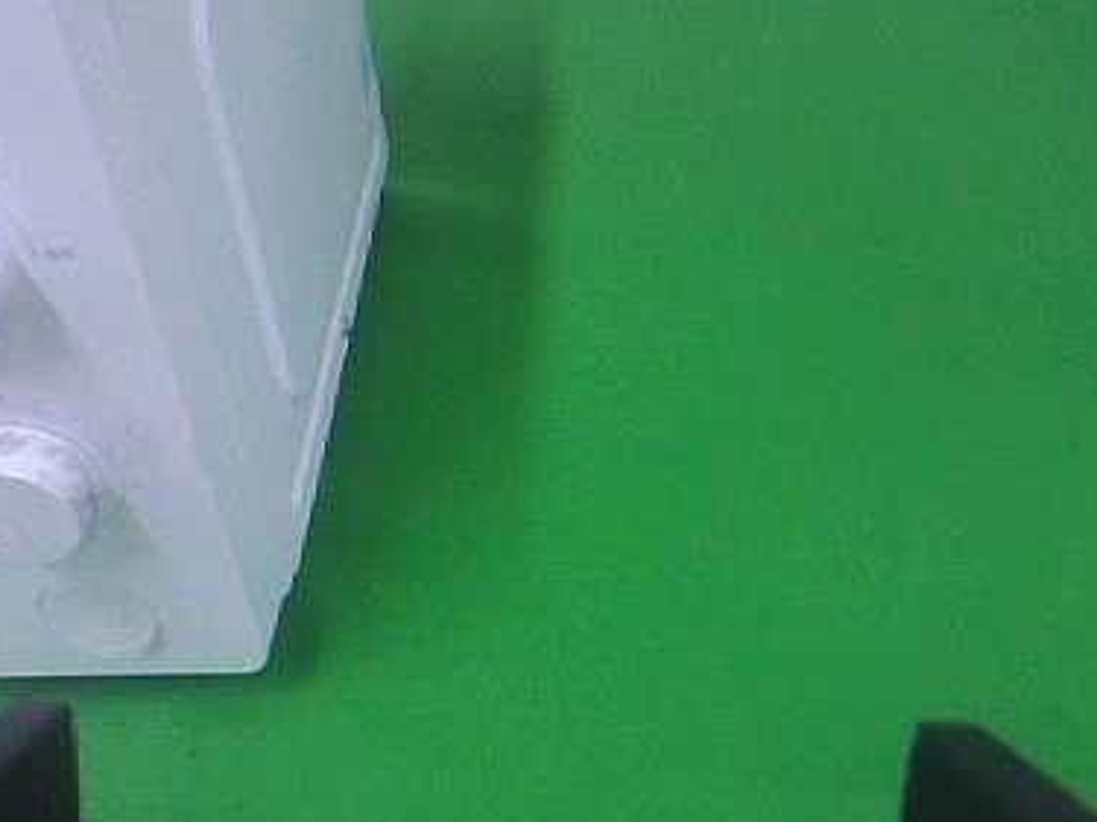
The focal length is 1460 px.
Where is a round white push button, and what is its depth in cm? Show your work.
Location: (100, 618)
Edges: (45, 621), (156, 621)
Apparent size = 156 − 45 = 111 px
Physical size ≈ 3.2 cm
Depth = focal length × physical size ÷ apparent size = 1460 × 3.2 ÷ 111 = 42.1 cm
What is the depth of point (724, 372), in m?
0.53
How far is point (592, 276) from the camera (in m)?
0.58
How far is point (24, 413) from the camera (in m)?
0.36
